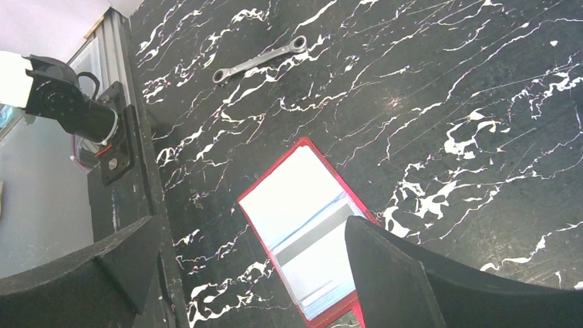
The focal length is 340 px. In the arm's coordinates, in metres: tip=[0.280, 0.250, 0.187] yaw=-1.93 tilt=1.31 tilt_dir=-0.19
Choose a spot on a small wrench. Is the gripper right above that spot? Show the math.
Small wrench: at (295, 48)
Where the gripper would land: (360, 266)
Offset right in the image ~ -0.038 m
Offset up in the image ~ 0.250 m
Image right, in the arm's axes = (cos(yaw), sin(yaw)) = (cos(-1.93), sin(-1.93)) = (-0.352, -0.936)
Image up, in the arm's axes = (-sin(yaw), cos(yaw)) = (0.936, -0.352)
Move = offset right * image right + offset up * image up = -0.038 * (-0.352, -0.936) + 0.250 * (0.936, -0.352) = (0.247, -0.052) m
Target = tip + move = (0.280, 0.250) + (0.247, -0.052) = (0.527, 0.198) m
Distance to move = sqrt(0.247**2 + (-0.052)**2) = 0.252 m
Lined up (within 0.02 m)? 0.252 >= 0.02, so no
